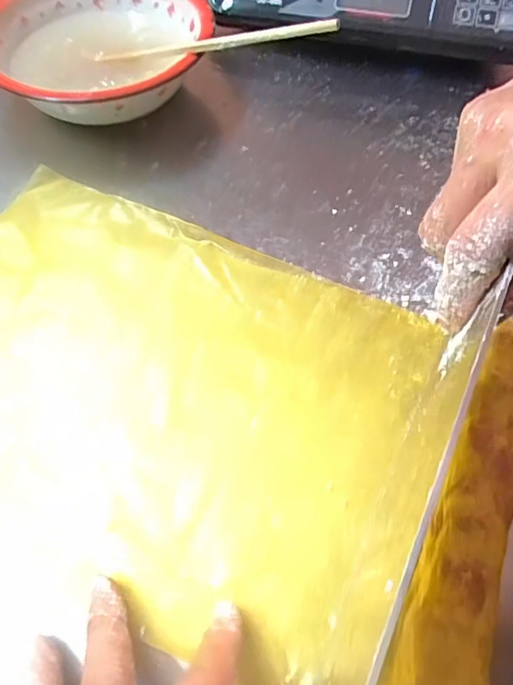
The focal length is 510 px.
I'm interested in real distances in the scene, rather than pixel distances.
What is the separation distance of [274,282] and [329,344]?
2.13 inches

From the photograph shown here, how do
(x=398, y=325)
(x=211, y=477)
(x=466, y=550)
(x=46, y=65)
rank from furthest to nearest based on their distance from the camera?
(x=46, y=65), (x=398, y=325), (x=211, y=477), (x=466, y=550)

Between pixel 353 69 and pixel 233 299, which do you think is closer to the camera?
pixel 233 299

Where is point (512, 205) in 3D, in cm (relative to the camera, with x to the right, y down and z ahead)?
(8.8, -4.7, 17.6)

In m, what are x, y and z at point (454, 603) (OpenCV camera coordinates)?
(0.078, 0.103, 0.203)

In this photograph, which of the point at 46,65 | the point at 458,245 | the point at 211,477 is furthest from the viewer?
the point at 46,65

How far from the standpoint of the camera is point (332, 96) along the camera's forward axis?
41.1 centimetres

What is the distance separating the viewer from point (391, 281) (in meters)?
0.319

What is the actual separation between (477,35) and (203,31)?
8.49 inches

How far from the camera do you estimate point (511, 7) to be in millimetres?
397

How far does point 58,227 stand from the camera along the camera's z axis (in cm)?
33.6

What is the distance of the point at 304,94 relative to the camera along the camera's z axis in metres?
0.411

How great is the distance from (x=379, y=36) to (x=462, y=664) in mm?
429

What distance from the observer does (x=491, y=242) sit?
18.2 cm

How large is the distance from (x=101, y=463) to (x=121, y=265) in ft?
0.411

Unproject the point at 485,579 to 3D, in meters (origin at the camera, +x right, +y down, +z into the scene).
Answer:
(0.093, 0.096, 0.207)

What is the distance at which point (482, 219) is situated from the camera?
0.600ft

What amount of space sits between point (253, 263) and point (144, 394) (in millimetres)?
108

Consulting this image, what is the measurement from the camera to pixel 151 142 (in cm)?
37.7

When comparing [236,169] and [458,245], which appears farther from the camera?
[236,169]

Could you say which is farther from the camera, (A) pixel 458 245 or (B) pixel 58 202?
(B) pixel 58 202

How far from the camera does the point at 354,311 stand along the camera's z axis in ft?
1.000

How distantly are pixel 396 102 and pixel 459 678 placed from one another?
0.385m
